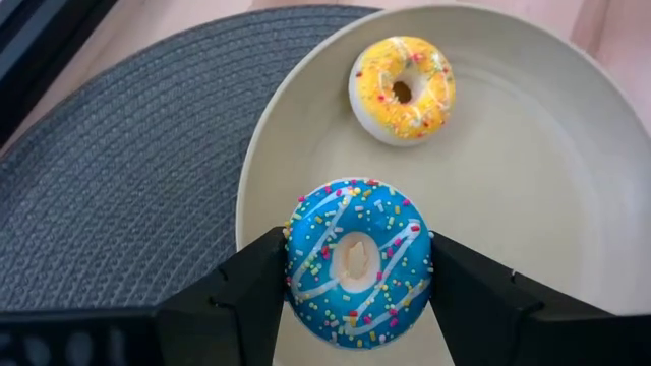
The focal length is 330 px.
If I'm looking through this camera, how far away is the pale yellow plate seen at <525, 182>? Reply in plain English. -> The pale yellow plate seen at <525, 182> sits 17.3 centimeters from the camera.
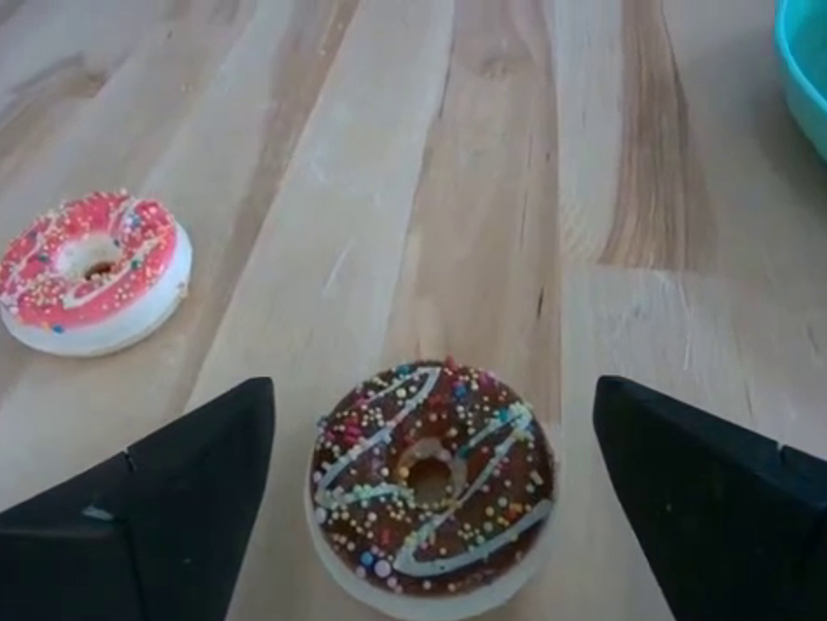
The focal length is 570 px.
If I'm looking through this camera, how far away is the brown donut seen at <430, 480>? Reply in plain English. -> The brown donut seen at <430, 480> sits 11.3 centimeters from the camera.
